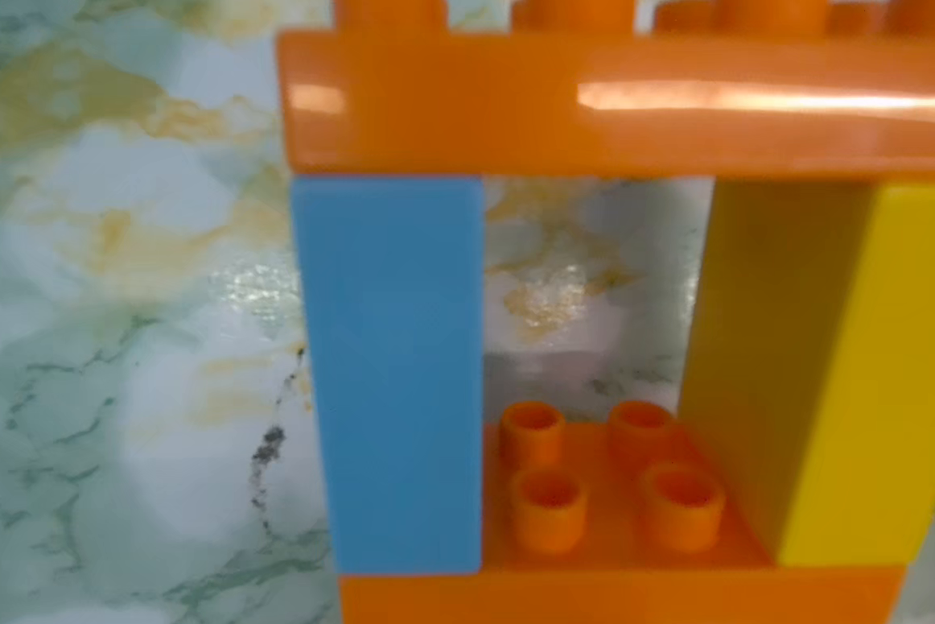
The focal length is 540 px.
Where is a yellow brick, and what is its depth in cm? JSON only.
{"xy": [860, 287], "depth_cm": 5.3}
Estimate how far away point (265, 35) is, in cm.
8.8
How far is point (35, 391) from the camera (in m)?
0.099
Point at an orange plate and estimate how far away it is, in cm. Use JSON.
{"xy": [619, 588], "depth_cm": 6.0}
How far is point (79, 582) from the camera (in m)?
0.108
